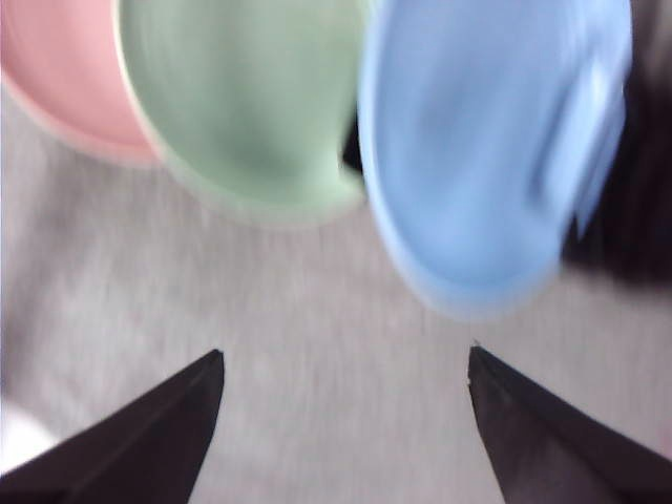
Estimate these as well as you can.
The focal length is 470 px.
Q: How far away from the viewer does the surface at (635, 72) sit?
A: 27.3 centimeters
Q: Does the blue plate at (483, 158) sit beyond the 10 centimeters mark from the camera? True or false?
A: true
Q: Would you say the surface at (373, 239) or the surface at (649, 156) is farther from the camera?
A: the surface at (373, 239)
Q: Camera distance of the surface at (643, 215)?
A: 27.7 centimeters
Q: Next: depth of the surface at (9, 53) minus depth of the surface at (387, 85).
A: 13.3 centimeters
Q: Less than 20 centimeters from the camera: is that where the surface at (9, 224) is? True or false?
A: false
